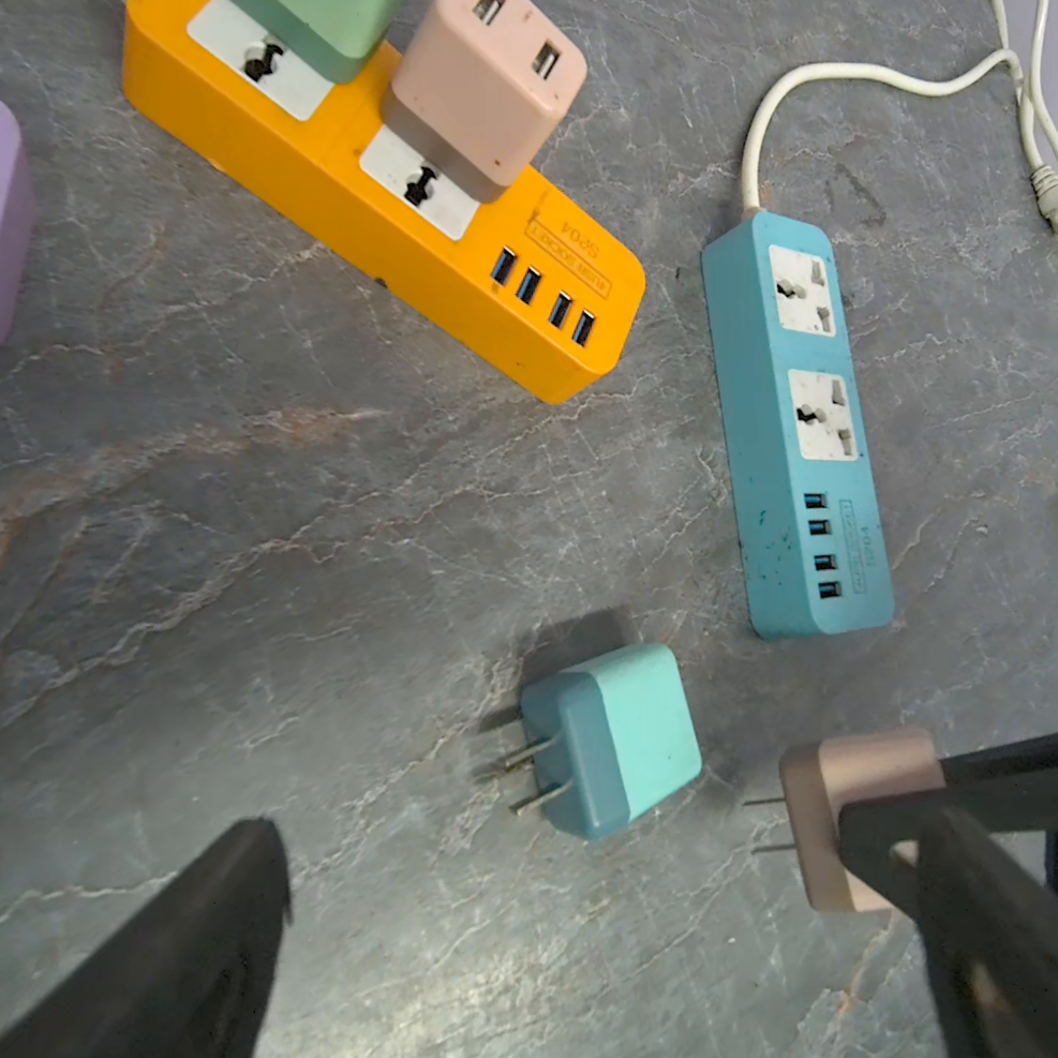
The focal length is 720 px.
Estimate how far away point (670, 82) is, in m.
0.33
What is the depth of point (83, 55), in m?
0.20
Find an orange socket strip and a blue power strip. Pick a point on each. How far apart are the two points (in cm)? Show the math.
Orange socket strip: at (289, 159), depth ≈ 19.9 cm
Blue power strip: at (819, 587), depth ≈ 26.8 cm
Difference in the image plane ≈ 20.8 cm
Depth difference = 26.8 − 19.9 = 6.9 cm
Total distance = √(difference in the image plane² + depth difference²) = √(20.8² + 6.9²) = 21.9 cm
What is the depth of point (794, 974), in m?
0.26
